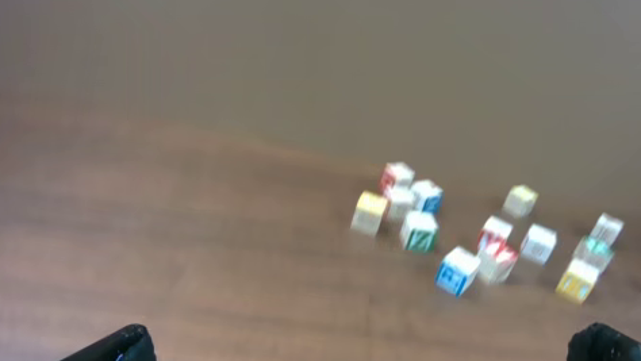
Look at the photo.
1. If every pixel's y were replaced by height minus y, which side would the plain cube @ (457,271) land on, right or left?
(A) right
(B) left
A
2. In a NumPy image array indexed as img[row, col] with row 0 at the top, is the row index of the pale wooden cube @ (371,208) smaller than that of the plain cube @ (457,271)?
(A) no
(B) yes
B
